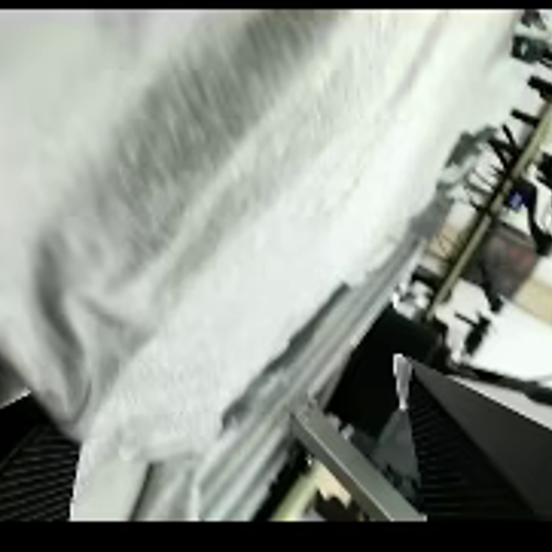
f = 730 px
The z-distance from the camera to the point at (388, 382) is 29.7in.
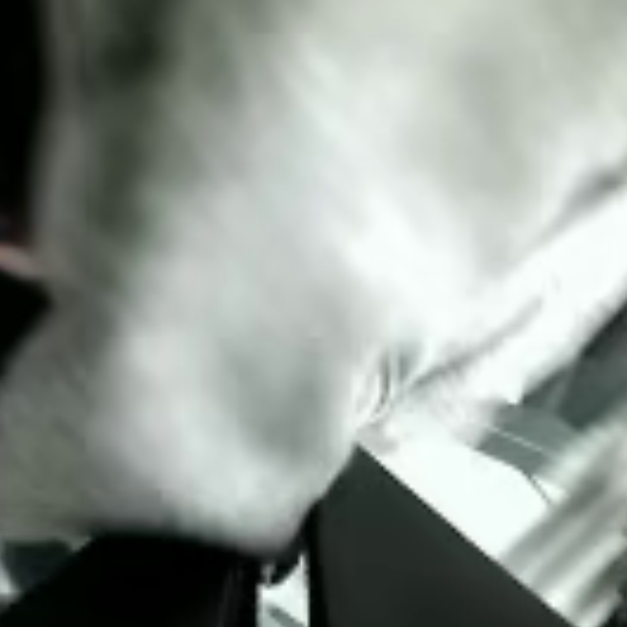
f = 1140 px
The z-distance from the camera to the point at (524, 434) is 15.8in.
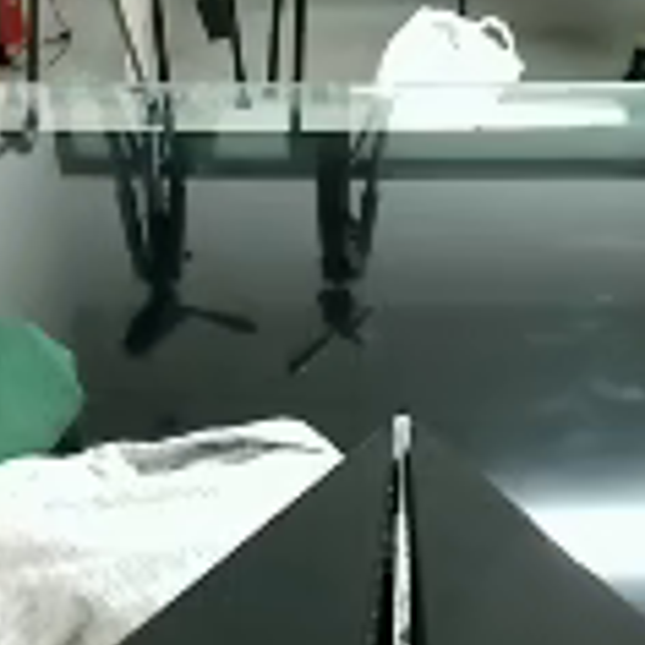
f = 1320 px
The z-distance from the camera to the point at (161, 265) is 32.0in.
